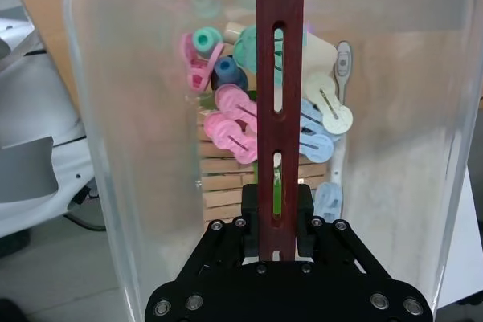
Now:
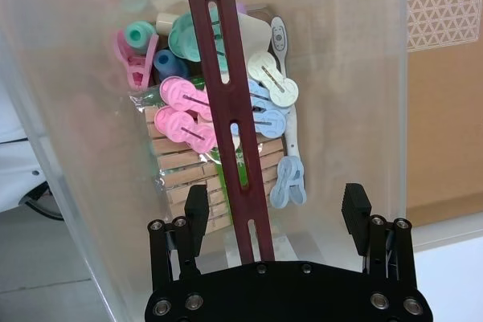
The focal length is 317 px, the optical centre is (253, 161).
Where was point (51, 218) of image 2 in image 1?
[92, 229]
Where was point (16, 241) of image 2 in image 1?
[67, 255]
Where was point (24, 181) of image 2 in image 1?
[71, 184]
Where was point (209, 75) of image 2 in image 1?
moved
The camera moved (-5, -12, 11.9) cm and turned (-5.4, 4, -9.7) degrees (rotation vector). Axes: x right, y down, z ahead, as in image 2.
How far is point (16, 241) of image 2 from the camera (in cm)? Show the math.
In image 1: (67, 255)
Lens distortion: small
Without the rotation = (67, 255) rotated by (5.4, -4, 9.7) degrees = (29, 192)
Shift in y = 192 - 241 = -49 px
Pixels from centre = 192 - 161 = 31 px
Depth = (focal length * move down - pixels from centre * move ahead) / shift = (317 * (-12) - 31 * 11.9) / (-49) = (-3804 - 368.9) / (-49) = -4172.9 / (-49) = 85.2 cm
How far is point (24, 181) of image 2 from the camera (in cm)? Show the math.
In image 1: (71, 184)
Lens distortion: small
Without the rotation = (71, 184) rotated by (5.4, -4, 9.7) degrees = (41, 120)
Shift in y = 120 - 181 = -61 px
Pixels from centre = 120 - 161 = -41 px
Depth = (focal length * move down - pixels from centre * move ahead) / shift = (317 * (-12) - (-41) * 11.9) / (-61) = (-3804 - (-487.9)) / (-61) = -3316.1 / (-61) = 54.4 cm
